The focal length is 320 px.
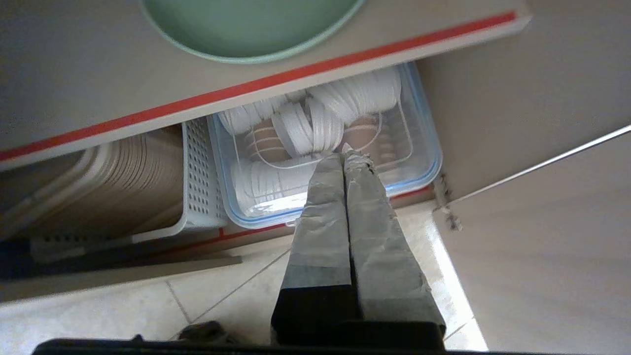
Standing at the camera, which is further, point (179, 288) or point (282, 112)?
point (179, 288)

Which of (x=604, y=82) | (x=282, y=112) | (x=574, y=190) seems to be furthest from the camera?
(x=282, y=112)

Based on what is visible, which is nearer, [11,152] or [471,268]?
[11,152]

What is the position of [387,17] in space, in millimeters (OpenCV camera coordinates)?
(56, -131, 256)

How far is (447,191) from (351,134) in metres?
0.186

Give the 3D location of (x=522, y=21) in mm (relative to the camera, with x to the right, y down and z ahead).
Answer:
(158, -122, 243)

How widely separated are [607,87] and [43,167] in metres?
0.526

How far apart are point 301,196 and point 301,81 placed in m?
0.211

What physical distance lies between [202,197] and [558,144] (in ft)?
1.621

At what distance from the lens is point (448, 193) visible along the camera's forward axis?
51.7 centimetres

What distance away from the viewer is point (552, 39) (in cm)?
22.1

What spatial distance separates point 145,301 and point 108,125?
2.055 feet

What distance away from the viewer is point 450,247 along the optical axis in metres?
0.602

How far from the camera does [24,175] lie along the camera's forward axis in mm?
364

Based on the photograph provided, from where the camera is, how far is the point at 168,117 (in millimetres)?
265

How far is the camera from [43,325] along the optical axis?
2.490 feet

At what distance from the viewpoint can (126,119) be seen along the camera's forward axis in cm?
26.7

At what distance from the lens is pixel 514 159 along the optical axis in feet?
0.998

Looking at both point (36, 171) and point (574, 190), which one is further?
point (36, 171)

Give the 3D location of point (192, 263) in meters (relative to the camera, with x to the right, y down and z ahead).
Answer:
(-0.187, 0.125, 0.471)

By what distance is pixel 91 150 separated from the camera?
36.7 centimetres

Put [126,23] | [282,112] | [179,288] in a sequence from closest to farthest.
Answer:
[126,23] < [282,112] < [179,288]

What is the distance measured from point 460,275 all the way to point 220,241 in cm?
47.8
